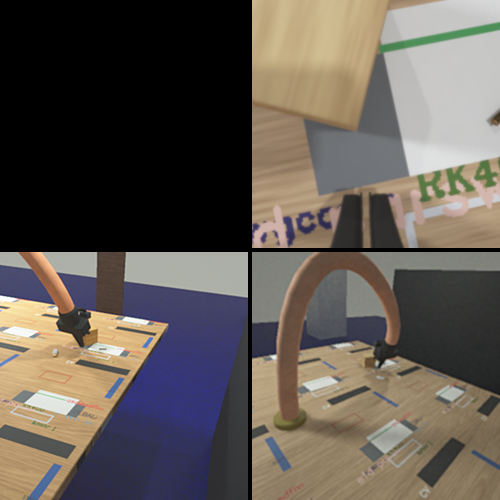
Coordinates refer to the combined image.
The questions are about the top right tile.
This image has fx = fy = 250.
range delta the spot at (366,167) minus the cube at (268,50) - 59 mm.
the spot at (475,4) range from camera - 117 mm.
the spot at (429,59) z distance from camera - 114 mm.
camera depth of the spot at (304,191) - 107 mm.
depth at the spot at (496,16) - 117 mm.
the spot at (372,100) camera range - 111 mm.
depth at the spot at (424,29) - 114 mm.
